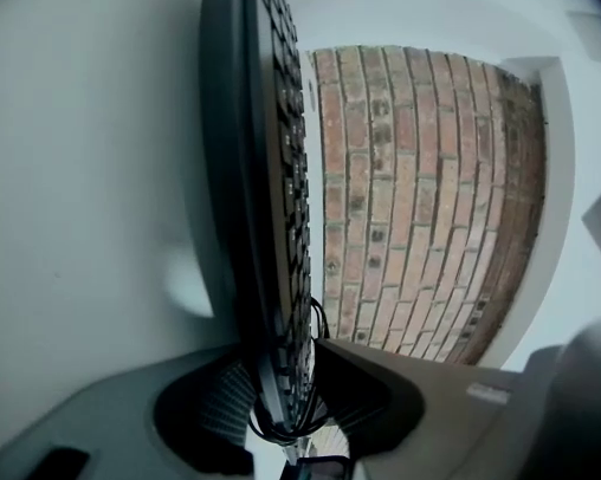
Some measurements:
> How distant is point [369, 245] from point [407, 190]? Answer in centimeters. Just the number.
18.2
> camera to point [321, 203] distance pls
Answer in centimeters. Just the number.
48.0
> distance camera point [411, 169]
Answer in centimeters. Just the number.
42.5
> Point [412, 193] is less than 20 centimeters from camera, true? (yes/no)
No
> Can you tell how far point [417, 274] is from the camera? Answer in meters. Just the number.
0.500
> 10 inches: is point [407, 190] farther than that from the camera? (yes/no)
Yes
